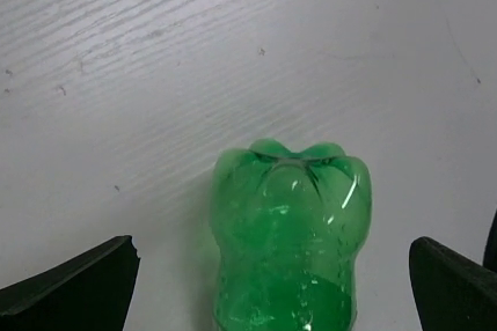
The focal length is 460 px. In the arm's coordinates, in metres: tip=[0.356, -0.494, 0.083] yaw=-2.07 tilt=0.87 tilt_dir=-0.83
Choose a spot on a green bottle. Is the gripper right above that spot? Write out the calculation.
Green bottle: at (286, 272)
Where the gripper would land: (264, 241)
Error right in the image: about 0.008 m
Error up in the image: about -0.011 m
Image right, in the arm's axes = (cos(yaw), sin(yaw)) = (cos(-2.07), sin(-2.07)) = (-0.479, -0.878)
Image up, in the arm's axes = (-sin(yaw), cos(yaw)) = (0.878, -0.479)
Move = error right * image right + error up * image up = 0.008 * (-0.479, -0.878) + (-0.011) * (0.878, -0.479) = (-0.013, -0.002) m
Target = tip + move = (0.356, -0.494) + (-0.013, -0.002) = (0.343, -0.496) m
Distance to move = sqrt((-0.013)^2 + (-0.002)^2) = 0.013 m
Lined up (within 0.02 m)? 0.013 < 0.02, so yes
